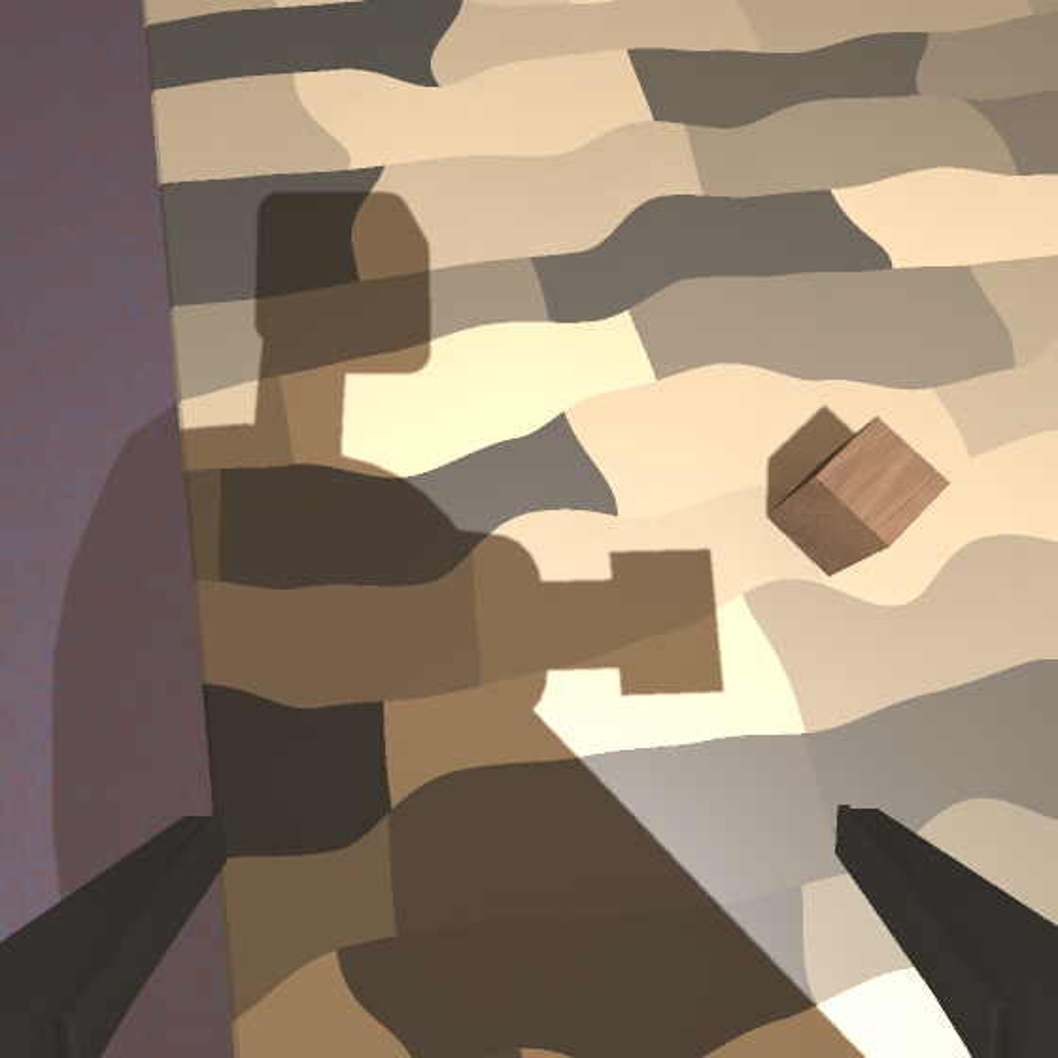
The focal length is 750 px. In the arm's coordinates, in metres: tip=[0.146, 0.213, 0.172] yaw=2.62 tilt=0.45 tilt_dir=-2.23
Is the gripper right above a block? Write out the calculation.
Block: at (858, 499)
Where the gripper would land: (503, 791)
Gap right in the image ~ 0.096 m
Gap up in the image ~ 0.076 m
Image right, in the arm's axes = (cos(yaw), sin(yaw)) = (cos(2.62), sin(2.62)) = (-0.867, 0.498)
Image up, in the arm's axes = (-sin(yaw), cos(yaw)) = (-0.498, -0.867)
Move = gap right * image right + gap up * image up = 0.096 * (-0.867, 0.498) + 0.076 * (-0.498, -0.867) = (-0.121, -0.018) m
New position = tip + move = (0.146, 0.213) + (-0.121, -0.018) = (0.025, 0.195) m
Distance to move = sqrt((-0.121)**2 + (-0.018)**2) = 0.122 m
Lined up (within 0.02 m)? 0.122 >= 0.02, so no
